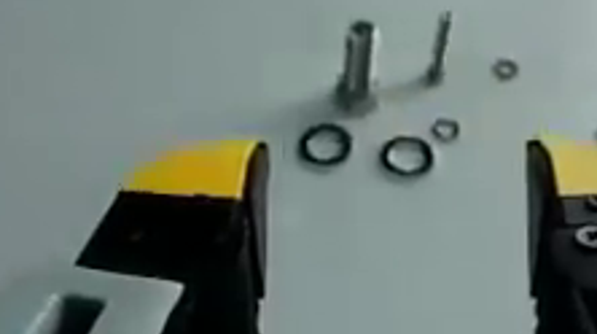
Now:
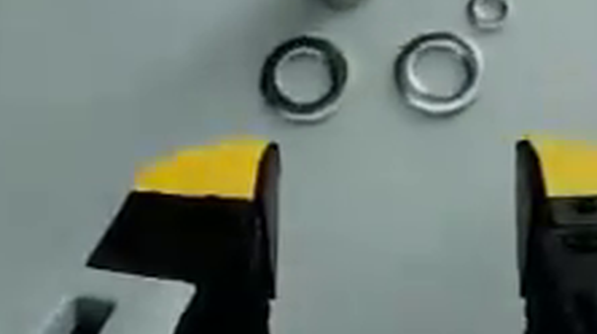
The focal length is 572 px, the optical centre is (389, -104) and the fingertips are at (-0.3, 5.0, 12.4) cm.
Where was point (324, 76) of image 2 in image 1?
[337, 147]
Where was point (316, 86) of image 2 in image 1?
[331, 151]
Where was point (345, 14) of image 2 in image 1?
[357, 118]
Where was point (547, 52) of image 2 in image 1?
[481, 159]
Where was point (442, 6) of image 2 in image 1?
[417, 123]
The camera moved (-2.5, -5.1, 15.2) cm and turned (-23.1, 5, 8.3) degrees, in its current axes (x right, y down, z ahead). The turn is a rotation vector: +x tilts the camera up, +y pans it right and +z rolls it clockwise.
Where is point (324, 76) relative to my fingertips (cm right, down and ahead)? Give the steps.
Same point in image 1: (337, 147)
Lens distortion: too large to triangulate
Estimated depth ≈ 21.8 cm
Right of the camera ≈ -2.6 cm
Down from the camera ≈ 7.2 cm
From the fingertips = (right, down, depth) - fingertips = (-2.6, 7.2, 21.8) - (-0.3, 5.0, 12.4) = (-2.3, 2.2, 9.4) cm
Would the fingertips close on that exact spot? no
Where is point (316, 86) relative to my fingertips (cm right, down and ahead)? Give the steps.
Same point in image 1: (331, 151)
Lens distortion: too large to triangulate
Estimated depth ≈ 21.5 cm
Right of the camera ≈ -2.9 cm
Down from the camera ≈ 7.5 cm
From the fingertips = (right, down, depth) - fingertips = (-2.9, 7.5, 21.5) - (-0.3, 5.0, 12.4) = (-2.6, 2.5, 9.1) cm
Would the fingertips close on that exact spot? no
